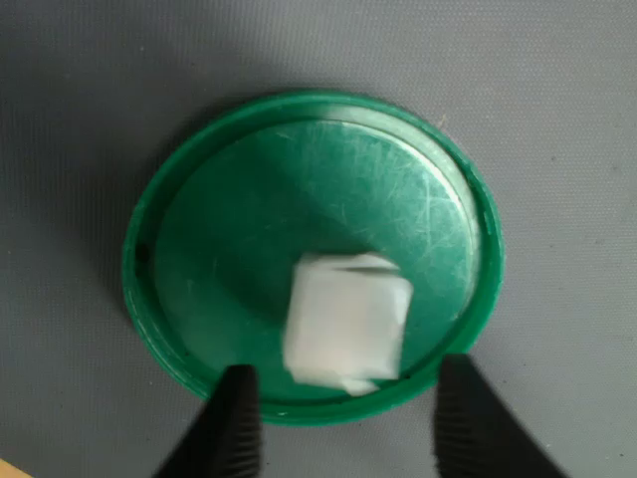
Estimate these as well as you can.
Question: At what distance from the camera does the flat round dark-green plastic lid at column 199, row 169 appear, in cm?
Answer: 12.9 centimetres

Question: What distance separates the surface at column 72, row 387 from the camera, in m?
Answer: 0.157 metres

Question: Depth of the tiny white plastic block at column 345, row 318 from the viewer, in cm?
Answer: 14.4 centimetres

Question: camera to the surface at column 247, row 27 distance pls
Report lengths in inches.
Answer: 4.7 inches

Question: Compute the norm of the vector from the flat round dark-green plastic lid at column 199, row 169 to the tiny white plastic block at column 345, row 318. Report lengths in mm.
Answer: 49 millimetres

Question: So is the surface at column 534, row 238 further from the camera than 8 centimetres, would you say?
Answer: yes

